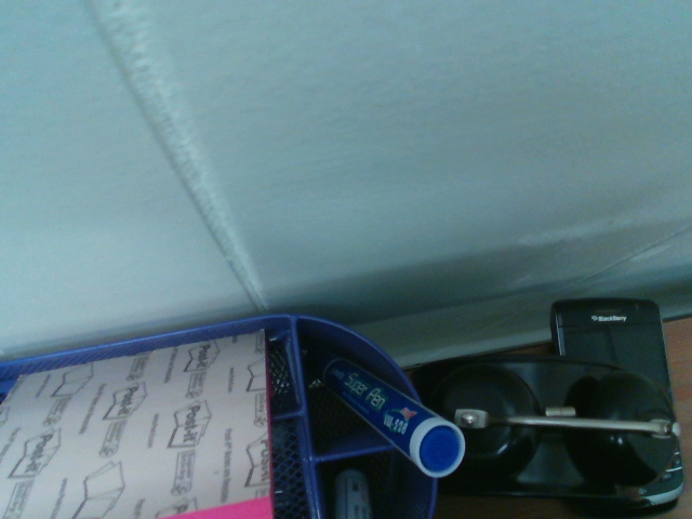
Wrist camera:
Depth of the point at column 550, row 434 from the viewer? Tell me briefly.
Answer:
Depth: 0.263 meters.
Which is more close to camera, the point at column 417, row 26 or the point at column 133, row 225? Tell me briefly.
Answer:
Looks like the point at column 417, row 26.
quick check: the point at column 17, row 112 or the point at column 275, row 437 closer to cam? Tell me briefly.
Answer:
The point at column 17, row 112, I think.
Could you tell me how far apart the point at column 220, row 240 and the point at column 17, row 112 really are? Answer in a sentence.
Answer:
My estimate is 0.074 meters.
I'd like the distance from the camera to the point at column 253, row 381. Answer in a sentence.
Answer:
It's about 0.251 meters away.
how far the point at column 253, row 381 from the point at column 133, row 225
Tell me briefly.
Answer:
approx 0.119 meters
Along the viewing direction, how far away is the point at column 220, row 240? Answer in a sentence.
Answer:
The depth is 0.167 meters.
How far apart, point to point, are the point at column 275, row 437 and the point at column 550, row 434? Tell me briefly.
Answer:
Estimated: 0.109 meters.
